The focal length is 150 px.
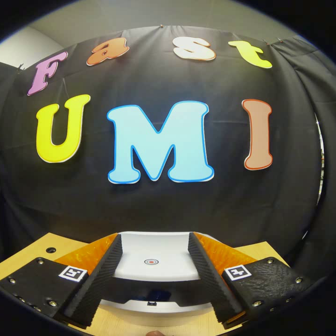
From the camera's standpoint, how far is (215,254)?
96mm

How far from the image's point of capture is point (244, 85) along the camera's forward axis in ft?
1.448

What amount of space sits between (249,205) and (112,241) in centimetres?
56.3

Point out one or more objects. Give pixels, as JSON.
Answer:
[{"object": "blue pop can", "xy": [157, 295]}, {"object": "hinged grey plastic lid", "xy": [153, 259]}]

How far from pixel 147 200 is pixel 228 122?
16.15 inches

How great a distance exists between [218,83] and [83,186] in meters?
0.675

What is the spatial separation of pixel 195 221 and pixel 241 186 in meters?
0.223

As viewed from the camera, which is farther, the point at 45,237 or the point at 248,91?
the point at 45,237

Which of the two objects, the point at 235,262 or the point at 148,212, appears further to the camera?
the point at 148,212

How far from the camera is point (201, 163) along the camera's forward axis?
18.14 inches

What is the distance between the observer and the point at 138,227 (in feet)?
1.716

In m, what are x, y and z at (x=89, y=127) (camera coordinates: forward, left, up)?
(0.469, 0.279, 0.168)

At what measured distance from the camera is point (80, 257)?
0.258 feet

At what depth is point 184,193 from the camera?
0.493m

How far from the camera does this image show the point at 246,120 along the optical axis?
457 mm

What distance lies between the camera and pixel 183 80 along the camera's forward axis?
449 mm

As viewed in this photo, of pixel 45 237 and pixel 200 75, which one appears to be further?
pixel 45 237

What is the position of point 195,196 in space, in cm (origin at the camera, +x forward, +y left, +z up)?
(49.8, -9.7, -10.9)
